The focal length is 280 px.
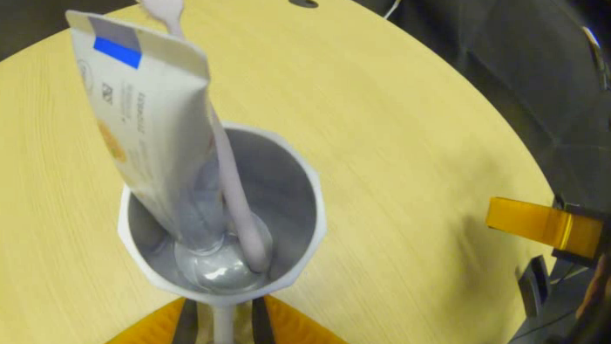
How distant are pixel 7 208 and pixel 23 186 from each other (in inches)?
1.24

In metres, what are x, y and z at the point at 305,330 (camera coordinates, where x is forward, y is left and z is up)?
(0.102, -0.005, -0.077)

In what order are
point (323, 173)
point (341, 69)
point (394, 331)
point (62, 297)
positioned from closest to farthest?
point (62, 297) < point (394, 331) < point (323, 173) < point (341, 69)

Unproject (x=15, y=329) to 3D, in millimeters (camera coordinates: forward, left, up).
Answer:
(90, 221, -152)

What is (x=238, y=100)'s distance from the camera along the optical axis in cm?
27.2

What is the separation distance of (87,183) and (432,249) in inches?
12.68

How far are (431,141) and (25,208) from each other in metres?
0.45

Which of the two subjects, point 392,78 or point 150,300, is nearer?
point 150,300

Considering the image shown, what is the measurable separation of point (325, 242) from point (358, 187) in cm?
6.8

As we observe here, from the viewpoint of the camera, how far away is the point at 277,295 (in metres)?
0.18

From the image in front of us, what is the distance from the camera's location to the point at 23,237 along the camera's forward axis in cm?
13.7

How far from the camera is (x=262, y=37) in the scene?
14.01 inches

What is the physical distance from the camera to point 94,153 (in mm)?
200

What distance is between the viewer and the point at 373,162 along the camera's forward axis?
0.27 metres

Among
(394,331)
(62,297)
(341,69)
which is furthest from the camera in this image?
(341,69)

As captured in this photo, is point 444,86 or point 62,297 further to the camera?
point 444,86

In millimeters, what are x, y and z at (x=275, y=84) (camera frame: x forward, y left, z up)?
(300, 29, 113)

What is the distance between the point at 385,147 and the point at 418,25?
2.182ft

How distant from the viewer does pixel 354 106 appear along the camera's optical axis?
309mm

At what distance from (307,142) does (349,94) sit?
106mm

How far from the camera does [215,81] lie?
0.927ft

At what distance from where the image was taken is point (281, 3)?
44.5 centimetres

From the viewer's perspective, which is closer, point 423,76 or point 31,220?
point 31,220
